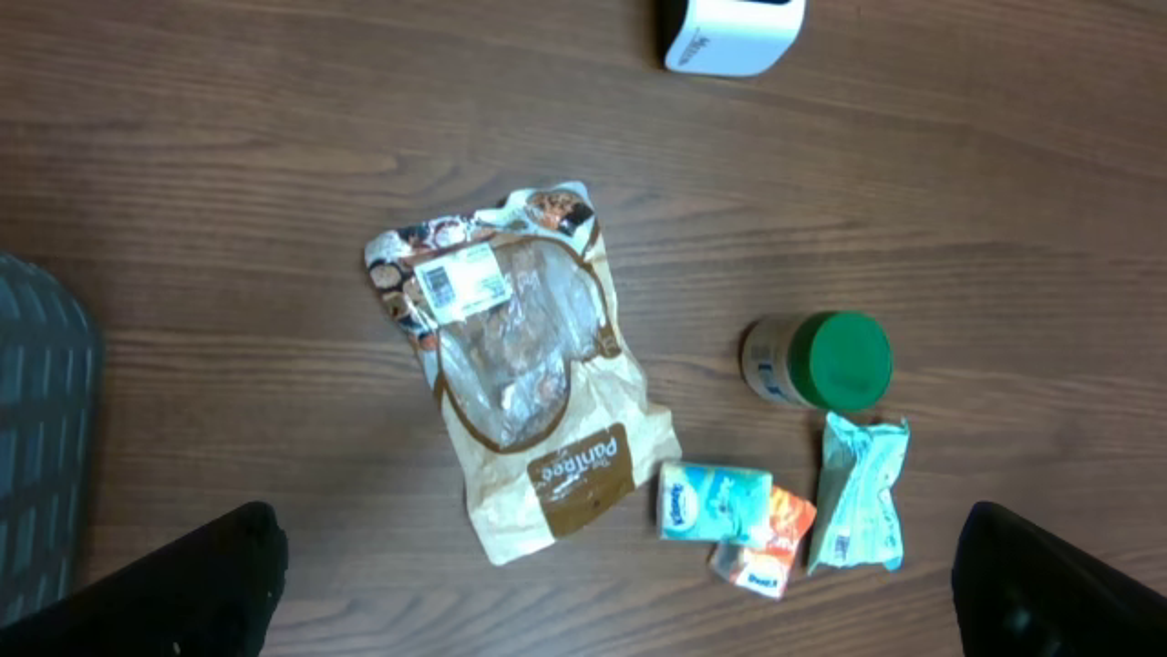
Which way sideways should the green packet @ x=857, y=539 move so that it sits halfway across the photo horizontally? Answer: left
Which way does the green packet @ x=857, y=539 have to go in the picture to reach the jar @ x=815, y=358? Up or down? Answer: up
The gripper's maximum opening is 140 mm. Is the jar @ x=815, y=358 narrow enough to go between the fingers? Answer: yes
The camera is staying still. Which way should the jar @ x=815, y=358 move so it's centred from side to side in the photo? Answer: left
